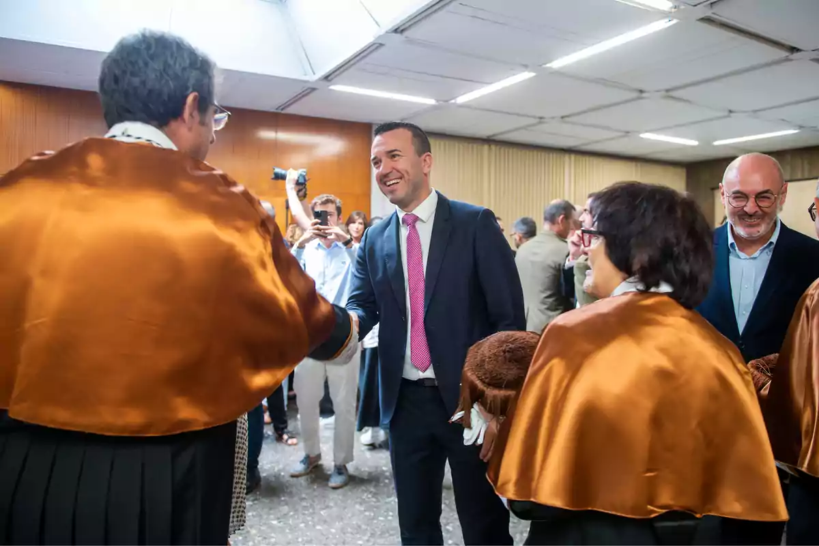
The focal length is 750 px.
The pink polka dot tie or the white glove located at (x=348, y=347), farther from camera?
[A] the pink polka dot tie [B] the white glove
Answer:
[A]
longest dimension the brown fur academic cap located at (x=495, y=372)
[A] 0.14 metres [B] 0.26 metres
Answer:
[B]
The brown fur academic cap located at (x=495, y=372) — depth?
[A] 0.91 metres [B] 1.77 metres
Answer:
[B]
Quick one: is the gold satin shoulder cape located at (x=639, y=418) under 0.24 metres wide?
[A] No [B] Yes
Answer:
[A]
